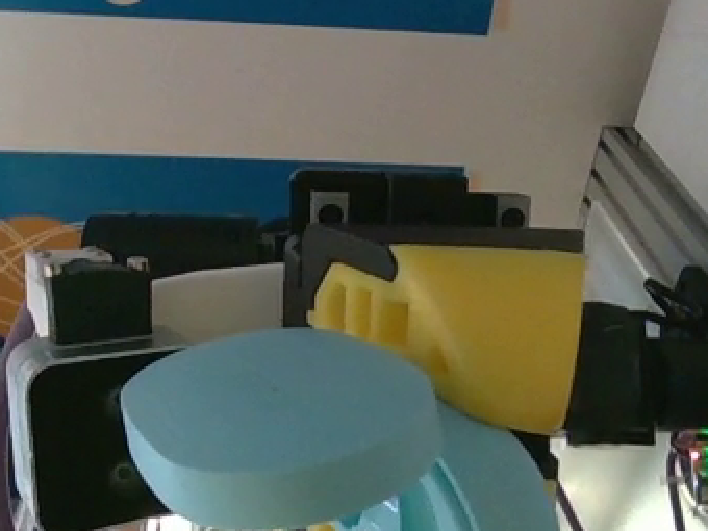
Operator: Looking at this photo, what's the depth of the surface at [688, 150]?
Robot: Maybe 0.618 m.
Operator: When you look at this photo, can you tell me which of the two, the surface at [134, 296] or the surface at [259, 342], is positioned farther away from the camera that took it?
Robot: That's the surface at [134, 296].
Operator: Which is at less depth: the surface at [502, 509] or the surface at [298, 330]?
Robot: It's the surface at [502, 509].
Operator: Checking: how far is the surface at [688, 150] from the surface at [146, 11]?
Robot: I get 0.441 m.
Operator: Checking: how far is the surface at [146, 11] from my camera right now?
Robot: It's about 0.681 m away.
Operator: I want to know how far the surface at [46, 209] is from the camera.
Robot: Around 0.767 m.
